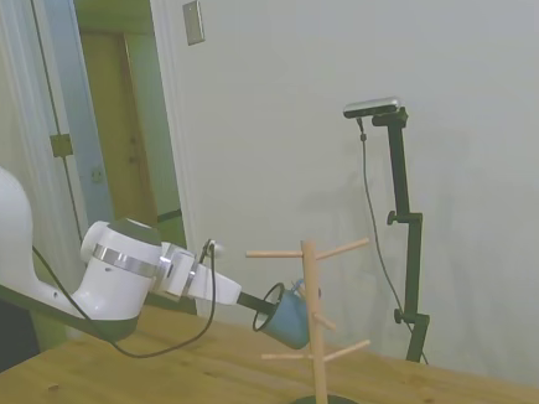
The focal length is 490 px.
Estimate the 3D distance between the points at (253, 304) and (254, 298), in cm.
1.0
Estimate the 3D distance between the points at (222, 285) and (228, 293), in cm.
1.4
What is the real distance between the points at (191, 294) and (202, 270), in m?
0.039
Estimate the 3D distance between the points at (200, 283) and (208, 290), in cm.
1.7
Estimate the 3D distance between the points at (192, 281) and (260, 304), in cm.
14.4
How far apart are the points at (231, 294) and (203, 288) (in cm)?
4.2
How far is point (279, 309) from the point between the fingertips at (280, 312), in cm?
1.1
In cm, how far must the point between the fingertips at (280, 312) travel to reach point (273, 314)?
1.8
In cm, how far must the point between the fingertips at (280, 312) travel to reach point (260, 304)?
4.2
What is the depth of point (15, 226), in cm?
53.7
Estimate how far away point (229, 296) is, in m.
0.721
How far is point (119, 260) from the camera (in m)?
0.676
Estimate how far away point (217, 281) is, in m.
0.722
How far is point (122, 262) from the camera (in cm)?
67.7
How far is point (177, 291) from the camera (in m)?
0.730
